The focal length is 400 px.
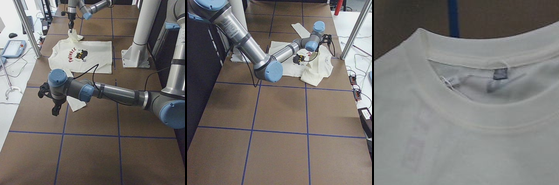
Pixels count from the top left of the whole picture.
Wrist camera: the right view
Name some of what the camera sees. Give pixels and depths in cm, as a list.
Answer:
- collar (511, 99): 35.6 cm

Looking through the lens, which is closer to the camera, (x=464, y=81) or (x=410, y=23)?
(x=464, y=81)

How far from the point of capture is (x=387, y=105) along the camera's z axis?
1.337 ft

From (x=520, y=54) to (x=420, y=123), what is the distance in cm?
11.6

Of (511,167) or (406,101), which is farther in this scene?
(406,101)

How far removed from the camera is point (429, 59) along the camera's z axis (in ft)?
1.297

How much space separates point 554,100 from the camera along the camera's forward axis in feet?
1.113

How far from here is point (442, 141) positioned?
376 mm

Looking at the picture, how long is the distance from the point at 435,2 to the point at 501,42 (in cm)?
8.5

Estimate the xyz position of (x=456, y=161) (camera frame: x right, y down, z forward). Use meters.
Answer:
(-0.009, 0.063, 0.367)

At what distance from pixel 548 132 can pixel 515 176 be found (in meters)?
0.047

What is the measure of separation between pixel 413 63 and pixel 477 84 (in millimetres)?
74

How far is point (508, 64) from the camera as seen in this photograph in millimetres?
361

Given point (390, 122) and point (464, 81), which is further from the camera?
point (390, 122)

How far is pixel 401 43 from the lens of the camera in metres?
0.412

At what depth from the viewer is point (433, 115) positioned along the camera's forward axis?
0.384 meters

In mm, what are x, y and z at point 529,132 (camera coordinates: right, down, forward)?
(54, 34, 344)

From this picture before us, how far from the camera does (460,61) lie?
381mm
